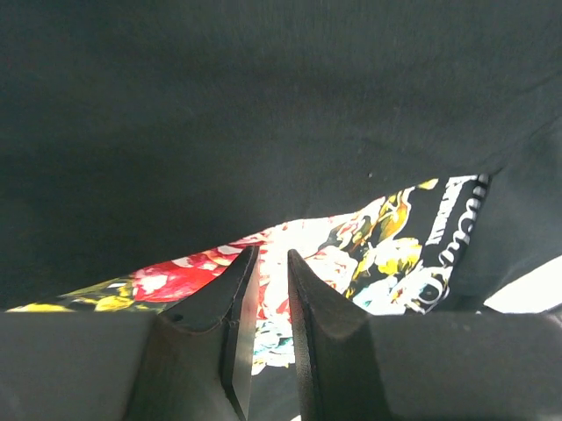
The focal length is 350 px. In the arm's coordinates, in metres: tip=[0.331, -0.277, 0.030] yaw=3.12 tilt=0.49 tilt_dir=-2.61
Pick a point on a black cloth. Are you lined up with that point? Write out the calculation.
Black cloth: pixel (172, 127)
Going straight down, the gripper lands at: (263, 244)
Error right in the picture ≈ -0.031 m
Error up in the picture ≈ 0.061 m
Picture right, in the arm's axes = (cos(yaw), sin(yaw)) = (cos(3.12), sin(3.12)) = (-1.000, 0.022)
Picture up, in the arm's axes = (-sin(yaw), cos(yaw)) = (-0.022, -1.000)
Move = error right * picture right + error up * picture up = -0.031 * (-1.000, 0.022) + 0.061 * (-0.022, -1.000) = (0.030, -0.062) m
Goal = tip + move = (0.331, -0.277) + (0.030, -0.062) = (0.361, -0.339) m
Length of the move = sqrt(0.030^2 + (-0.062)^2) = 0.069 m
Lined up (within 0.02 m)? 0.069 >= 0.02, so no
